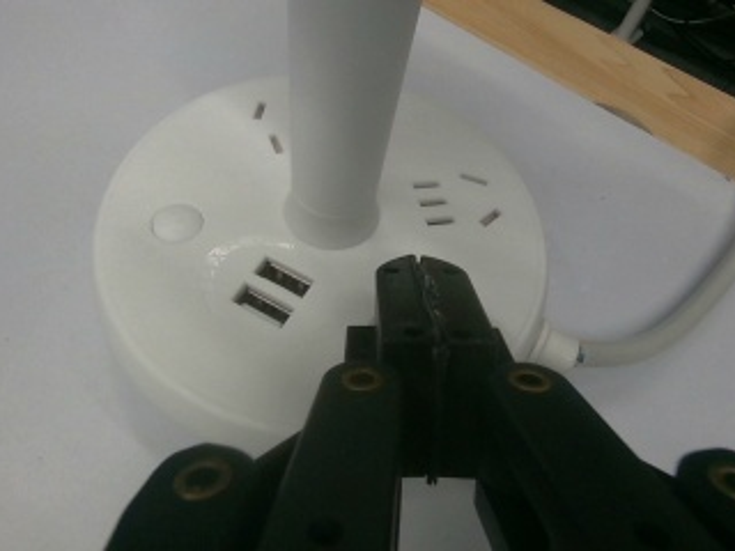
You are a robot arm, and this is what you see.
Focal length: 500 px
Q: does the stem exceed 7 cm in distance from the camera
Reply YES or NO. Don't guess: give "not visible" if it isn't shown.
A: YES
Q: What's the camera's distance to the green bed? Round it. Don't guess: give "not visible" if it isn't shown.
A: not visible
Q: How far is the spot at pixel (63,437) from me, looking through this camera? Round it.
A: Roughly 12 cm from the viewpoint.
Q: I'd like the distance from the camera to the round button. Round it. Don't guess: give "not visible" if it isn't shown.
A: Somewhere near 12 cm.
